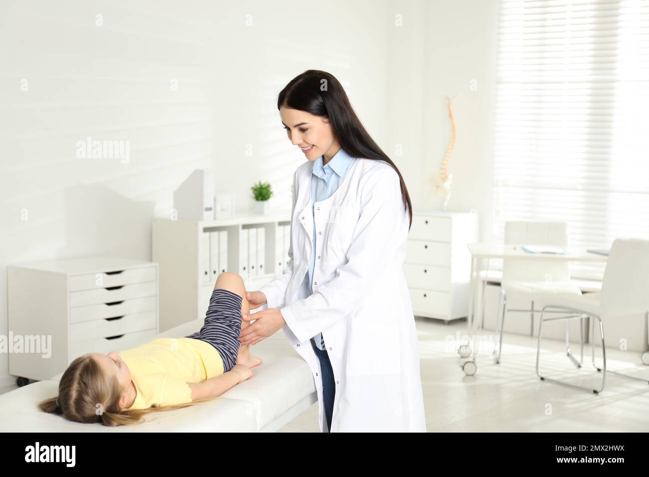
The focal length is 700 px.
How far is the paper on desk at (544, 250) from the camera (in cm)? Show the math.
Endpoints: (521, 249), (567, 251)
Real size ≈ 25.9 cm
Size in pixels = sqrt((567 - 521)^2 + (251 - 249)^2) = 46 px
Depth = focal length * real size / size in pixels = 700 * 25.9 / 46 = 394.1 cm
